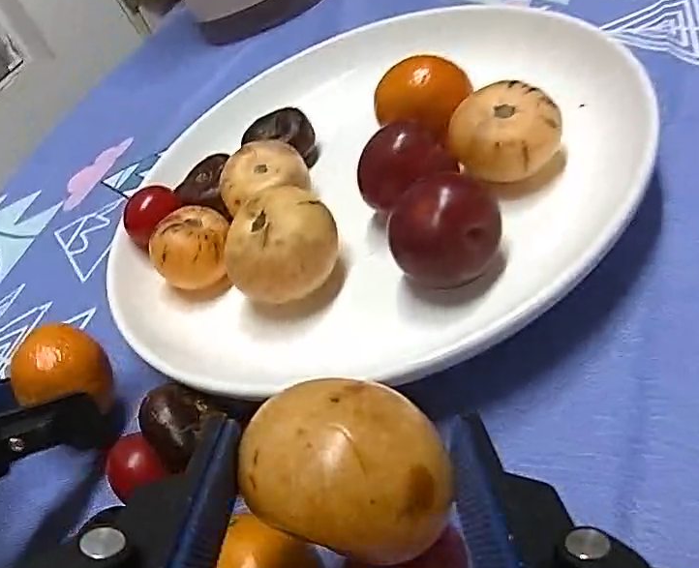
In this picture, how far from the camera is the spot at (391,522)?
It's about 10 centimetres away.
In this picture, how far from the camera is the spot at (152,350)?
It's about 21 centimetres away.
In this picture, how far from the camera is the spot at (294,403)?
It's about 12 centimetres away.
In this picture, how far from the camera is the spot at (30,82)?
It's about 131 centimetres away.
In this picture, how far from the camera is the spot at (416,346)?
It's about 20 centimetres away.
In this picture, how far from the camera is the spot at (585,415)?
It's about 17 centimetres away.
